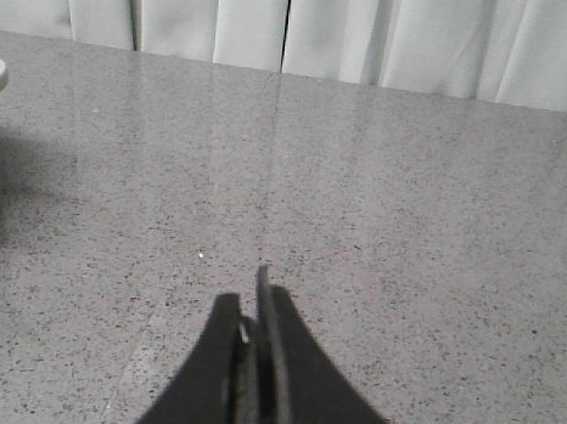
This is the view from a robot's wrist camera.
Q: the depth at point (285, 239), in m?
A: 0.455 meters
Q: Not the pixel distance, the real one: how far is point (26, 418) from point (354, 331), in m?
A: 0.193 meters
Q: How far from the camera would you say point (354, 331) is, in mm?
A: 383 millimeters
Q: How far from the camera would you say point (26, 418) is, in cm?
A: 30.0 centimeters
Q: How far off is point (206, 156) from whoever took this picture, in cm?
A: 55.4 centimeters
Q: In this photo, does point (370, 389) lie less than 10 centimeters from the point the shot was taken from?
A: no
